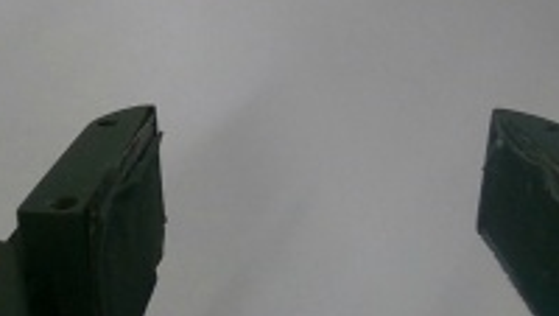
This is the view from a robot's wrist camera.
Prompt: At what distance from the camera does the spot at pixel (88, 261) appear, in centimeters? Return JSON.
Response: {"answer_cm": 7}

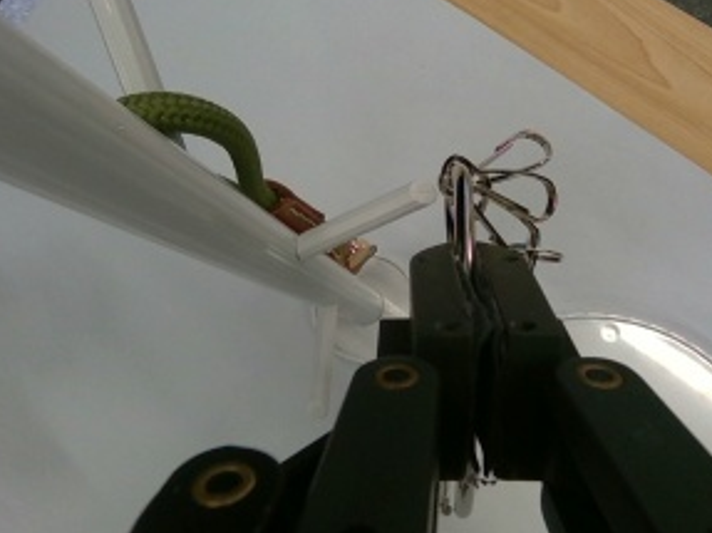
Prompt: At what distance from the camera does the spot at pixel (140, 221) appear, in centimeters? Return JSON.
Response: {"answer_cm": 11}

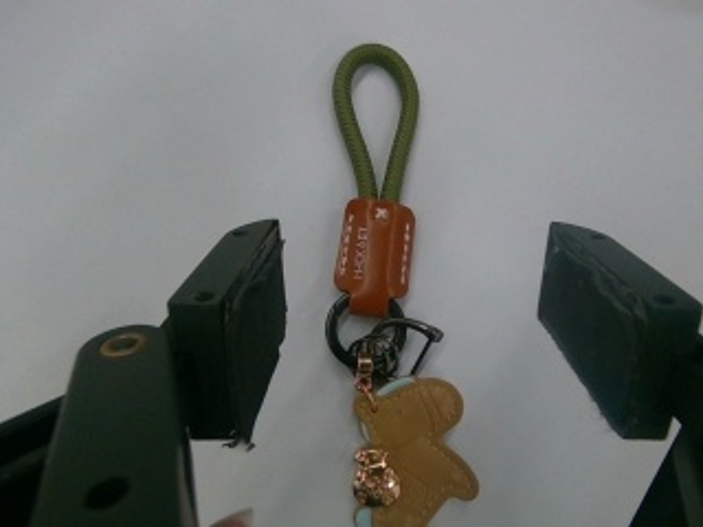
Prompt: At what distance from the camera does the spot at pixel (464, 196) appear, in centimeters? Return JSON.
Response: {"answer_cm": 18}

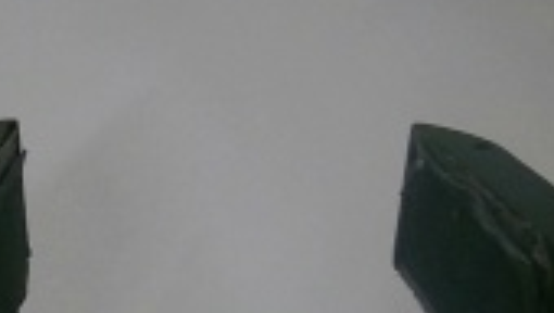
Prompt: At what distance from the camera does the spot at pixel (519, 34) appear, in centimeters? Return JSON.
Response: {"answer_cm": 28}

